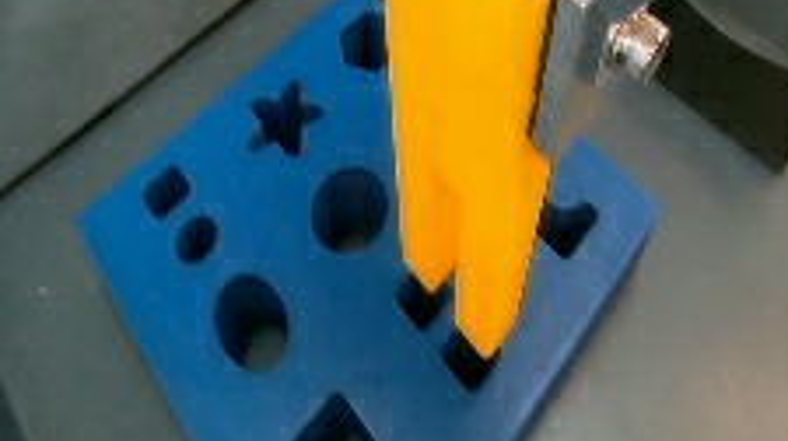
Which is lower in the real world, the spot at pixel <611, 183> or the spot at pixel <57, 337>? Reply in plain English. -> Of the spot at pixel <611, 183> and the spot at pixel <57, 337>, the spot at pixel <57, 337> is lower.
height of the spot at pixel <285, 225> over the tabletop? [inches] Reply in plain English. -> Relative to the tabletop, the height of the spot at pixel <285, 225> is 1.9 inches.
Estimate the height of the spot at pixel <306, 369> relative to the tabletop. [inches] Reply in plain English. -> Relative to the tabletop, the height of the spot at pixel <306, 369> is 1.9 inches.
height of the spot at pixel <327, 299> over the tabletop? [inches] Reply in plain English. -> Relative to the tabletop, the height of the spot at pixel <327, 299> is 1.9 inches.
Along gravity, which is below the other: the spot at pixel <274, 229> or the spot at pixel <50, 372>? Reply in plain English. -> Of the spot at pixel <274, 229> and the spot at pixel <50, 372>, the spot at pixel <50, 372> is lower.
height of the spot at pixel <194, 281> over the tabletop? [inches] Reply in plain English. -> The spot at pixel <194, 281> is 1.9 inches above the tabletop.
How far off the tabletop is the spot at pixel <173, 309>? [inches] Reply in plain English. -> Relative to the tabletop, the height of the spot at pixel <173, 309> is 1.9 inches.
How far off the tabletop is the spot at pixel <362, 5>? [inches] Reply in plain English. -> Relative to the tabletop, the height of the spot at pixel <362, 5> is 1.8 inches.
